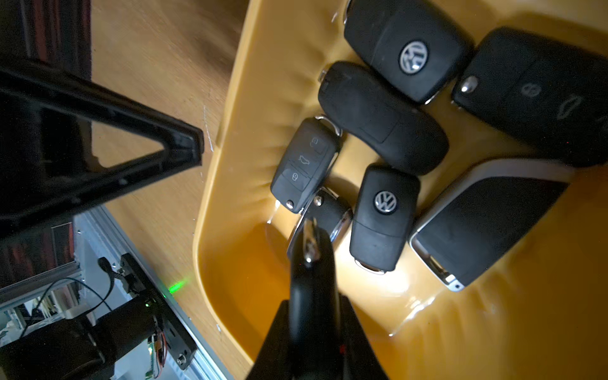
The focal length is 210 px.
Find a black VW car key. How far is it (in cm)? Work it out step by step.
Pixel: (385, 210)
Opposite edges: (372, 269), (394, 169)
Size in pixels = sqrt((394 - 372)**2 + (269 - 169)**2) = 102 px
Physical size ~ 6.2 cm
Depth = focal length * physical size / size in pixels = 210 * 6.2 / 102 = 12.8 cm
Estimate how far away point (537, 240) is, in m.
0.102
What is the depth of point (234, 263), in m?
0.164
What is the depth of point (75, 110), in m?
0.081
